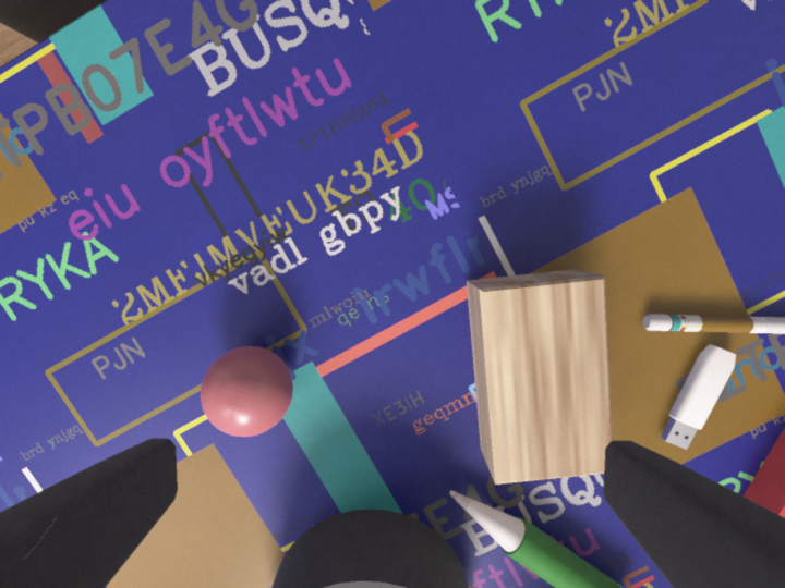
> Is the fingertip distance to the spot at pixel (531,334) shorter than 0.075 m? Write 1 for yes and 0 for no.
0
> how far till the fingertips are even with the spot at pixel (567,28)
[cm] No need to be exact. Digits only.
10
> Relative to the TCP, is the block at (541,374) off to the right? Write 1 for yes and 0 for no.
1
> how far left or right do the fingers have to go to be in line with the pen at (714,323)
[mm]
right: 152
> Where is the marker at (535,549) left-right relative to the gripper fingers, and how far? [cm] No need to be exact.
right: 7
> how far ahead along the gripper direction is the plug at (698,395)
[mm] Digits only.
104
